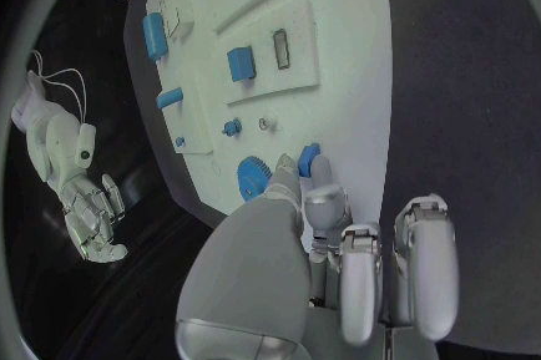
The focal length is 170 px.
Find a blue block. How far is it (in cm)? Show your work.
Position in the image: (242, 66)
Endpoints: (238, 47), (244, 79)
Span in pixels = √((244 - 238)² + (79 - 47)²) = 33 px
Actual span ≈ 2.4 cm
Depth = focal length × actual span / span in pixels = 170 × 2.4 / 33 = 12.4 cm
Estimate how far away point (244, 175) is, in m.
0.199
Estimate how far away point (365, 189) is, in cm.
13.9
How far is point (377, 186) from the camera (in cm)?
13.2
